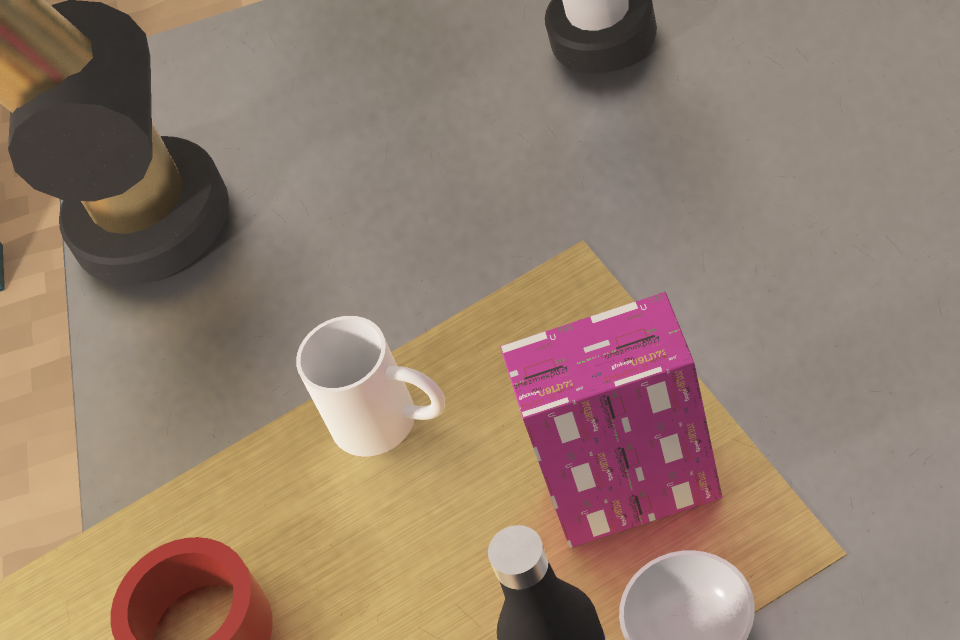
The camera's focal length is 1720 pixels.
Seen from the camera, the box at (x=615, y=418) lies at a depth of 1.08 m.
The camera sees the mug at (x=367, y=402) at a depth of 1.22 m.
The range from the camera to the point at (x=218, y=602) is 1.22 m.
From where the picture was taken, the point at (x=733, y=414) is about 1.22 m away.
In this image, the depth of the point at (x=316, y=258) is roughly 1.40 m.
